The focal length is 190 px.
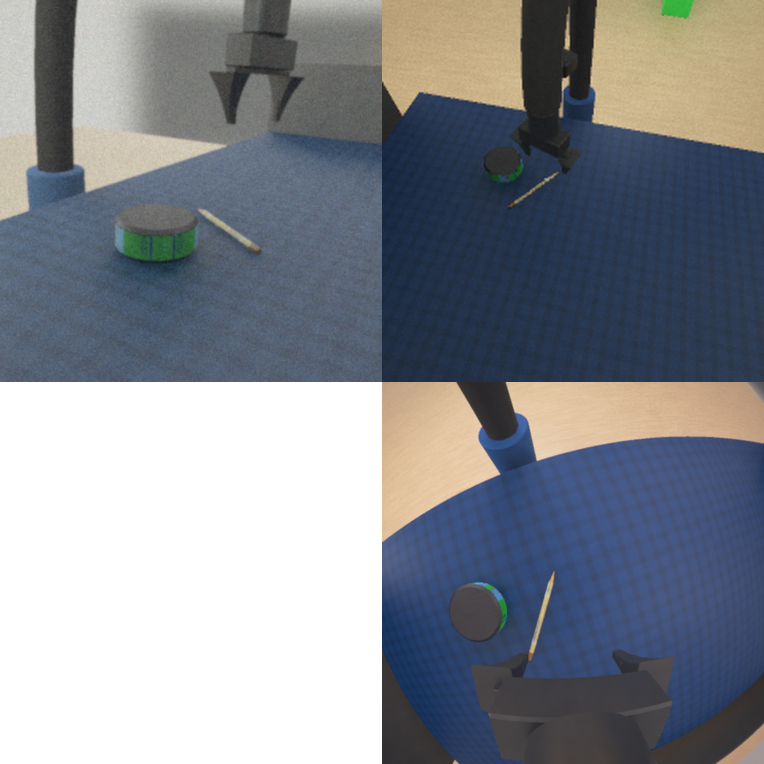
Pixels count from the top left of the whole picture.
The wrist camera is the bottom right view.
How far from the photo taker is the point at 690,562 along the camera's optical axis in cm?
29.0

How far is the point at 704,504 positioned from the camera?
29.0 cm

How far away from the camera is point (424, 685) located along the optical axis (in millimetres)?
264

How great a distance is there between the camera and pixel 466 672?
0.887 feet

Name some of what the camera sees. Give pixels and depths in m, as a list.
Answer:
- can (477, 611): 0.235 m
- pencil (541, 617): 0.270 m

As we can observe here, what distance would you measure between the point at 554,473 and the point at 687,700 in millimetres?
508

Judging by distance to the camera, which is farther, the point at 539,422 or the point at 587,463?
the point at 539,422

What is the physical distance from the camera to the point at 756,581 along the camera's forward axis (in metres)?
0.31

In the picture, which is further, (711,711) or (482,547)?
(711,711)

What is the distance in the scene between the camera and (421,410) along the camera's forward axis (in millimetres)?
910

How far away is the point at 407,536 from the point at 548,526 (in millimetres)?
265

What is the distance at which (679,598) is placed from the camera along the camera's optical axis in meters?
0.29

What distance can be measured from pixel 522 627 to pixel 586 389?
5.522 ft

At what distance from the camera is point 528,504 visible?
27.0 cm

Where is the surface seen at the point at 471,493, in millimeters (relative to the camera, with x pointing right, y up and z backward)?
(-162, 129, -263)

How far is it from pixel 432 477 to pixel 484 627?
52.48 inches

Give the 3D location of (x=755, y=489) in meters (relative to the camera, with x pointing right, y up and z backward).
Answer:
(0.467, 0.207, -0.302)

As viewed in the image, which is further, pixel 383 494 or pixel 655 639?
pixel 383 494
